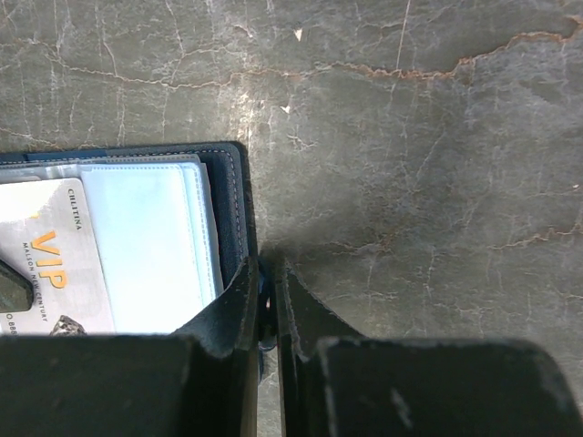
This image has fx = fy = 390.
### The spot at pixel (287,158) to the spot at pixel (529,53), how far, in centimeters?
7.8cm

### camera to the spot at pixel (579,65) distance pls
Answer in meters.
0.112m

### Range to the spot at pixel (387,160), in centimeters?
13.2cm

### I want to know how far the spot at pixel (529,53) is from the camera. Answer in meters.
0.114m

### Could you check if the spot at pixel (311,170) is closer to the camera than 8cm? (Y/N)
N

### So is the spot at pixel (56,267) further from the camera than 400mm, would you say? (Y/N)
N

